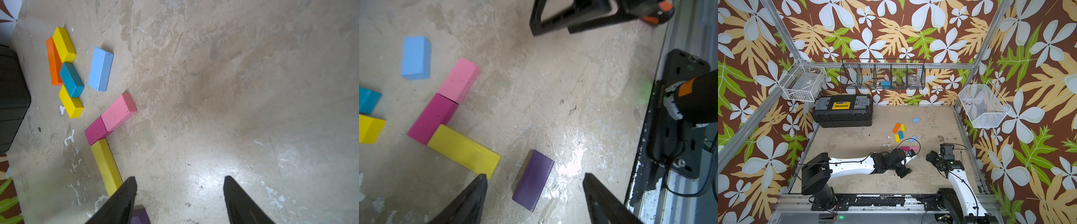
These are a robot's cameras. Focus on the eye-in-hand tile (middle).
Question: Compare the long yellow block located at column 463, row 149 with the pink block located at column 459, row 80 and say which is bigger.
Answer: long yellow block

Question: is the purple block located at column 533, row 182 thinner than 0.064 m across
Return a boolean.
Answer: True

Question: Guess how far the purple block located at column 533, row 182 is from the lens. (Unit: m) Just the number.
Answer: 0.155

